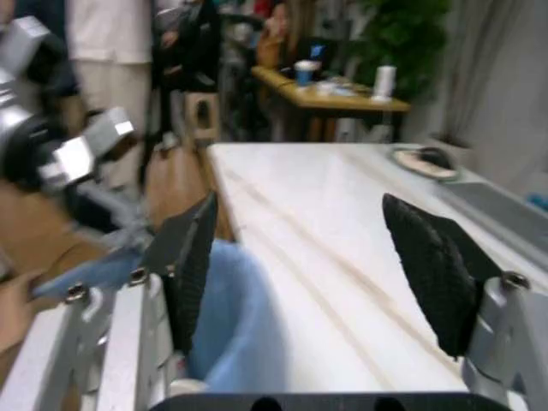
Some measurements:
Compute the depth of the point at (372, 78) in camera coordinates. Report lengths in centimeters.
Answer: 265.0 cm
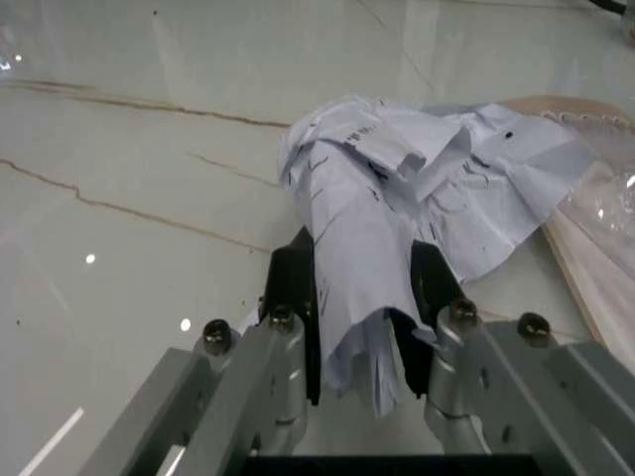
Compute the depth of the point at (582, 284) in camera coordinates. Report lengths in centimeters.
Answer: 14.3 cm
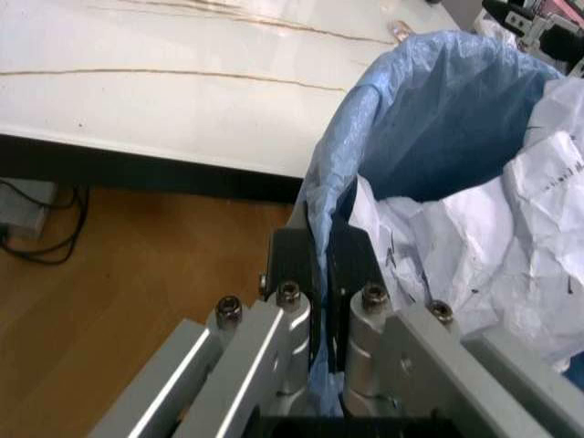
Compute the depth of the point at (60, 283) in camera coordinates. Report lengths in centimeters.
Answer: 80.8 cm
